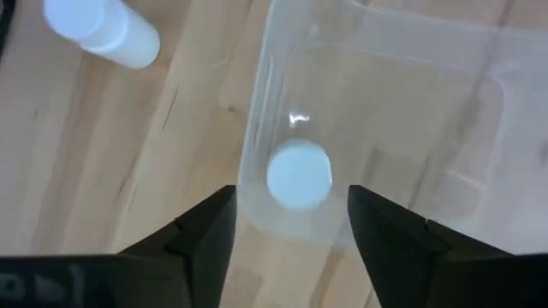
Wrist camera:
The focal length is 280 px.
Mirror the photo across its vertical centre line. From the white bottle at x=99, y=24, which way is the round cap at x=300, y=179 now, right or left?
left
From the camera's view, which side of the round cap at x=300, y=179 should I push, right or left, to slide it away from the white bottle at x=99, y=24?
left
